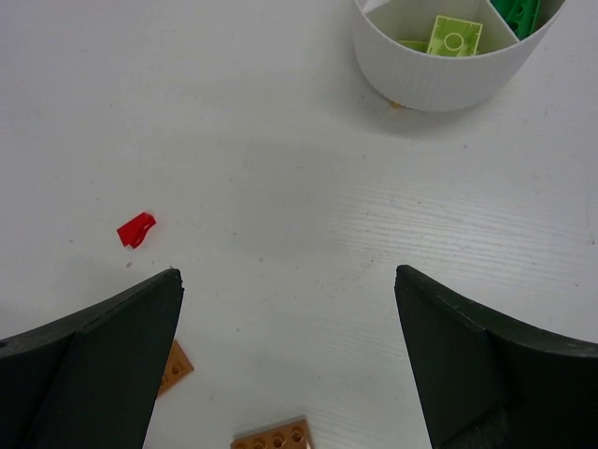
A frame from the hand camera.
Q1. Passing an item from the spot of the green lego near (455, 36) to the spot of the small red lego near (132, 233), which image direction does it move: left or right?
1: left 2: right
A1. 1: left

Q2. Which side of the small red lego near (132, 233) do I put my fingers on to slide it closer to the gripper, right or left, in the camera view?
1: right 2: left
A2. 2: left

